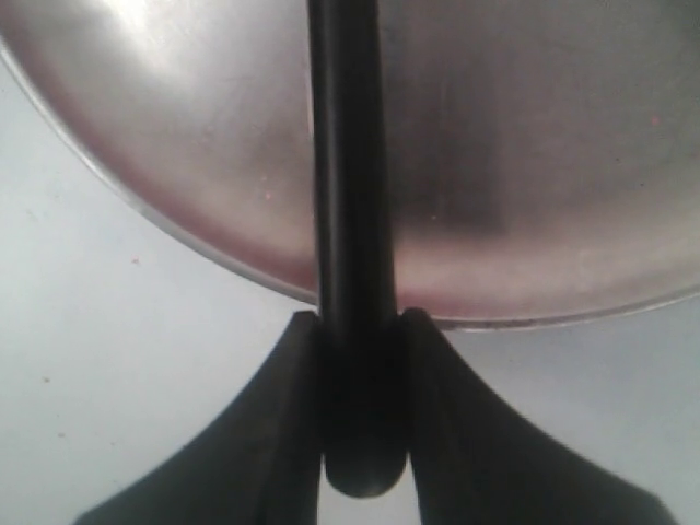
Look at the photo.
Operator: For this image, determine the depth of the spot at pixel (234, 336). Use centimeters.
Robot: about 16.1 cm
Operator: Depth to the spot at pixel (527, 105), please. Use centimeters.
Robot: about 12.9 cm
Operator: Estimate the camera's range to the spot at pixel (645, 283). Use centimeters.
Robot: about 12.5 cm
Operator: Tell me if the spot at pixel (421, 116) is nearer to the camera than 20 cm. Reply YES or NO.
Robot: YES
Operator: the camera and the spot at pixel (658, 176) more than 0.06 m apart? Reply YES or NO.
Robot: YES
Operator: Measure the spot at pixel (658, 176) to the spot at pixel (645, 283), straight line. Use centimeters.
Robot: about 2.5 cm
